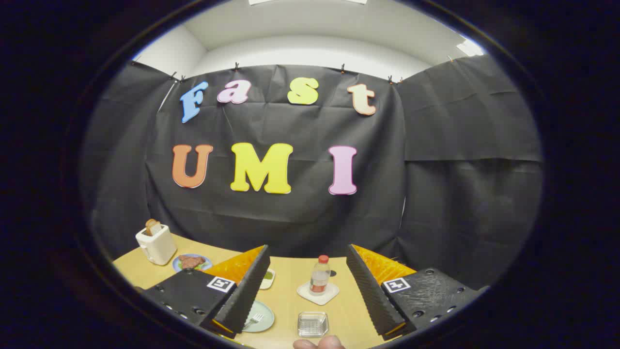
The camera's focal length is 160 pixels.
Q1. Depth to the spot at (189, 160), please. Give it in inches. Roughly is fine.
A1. 25

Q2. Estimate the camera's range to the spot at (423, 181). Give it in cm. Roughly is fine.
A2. 72

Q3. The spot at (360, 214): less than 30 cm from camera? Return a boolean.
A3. false

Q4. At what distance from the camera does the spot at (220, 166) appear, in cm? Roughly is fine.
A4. 69

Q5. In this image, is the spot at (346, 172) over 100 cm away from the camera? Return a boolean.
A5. false

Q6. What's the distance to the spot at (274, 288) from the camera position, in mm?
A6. 416

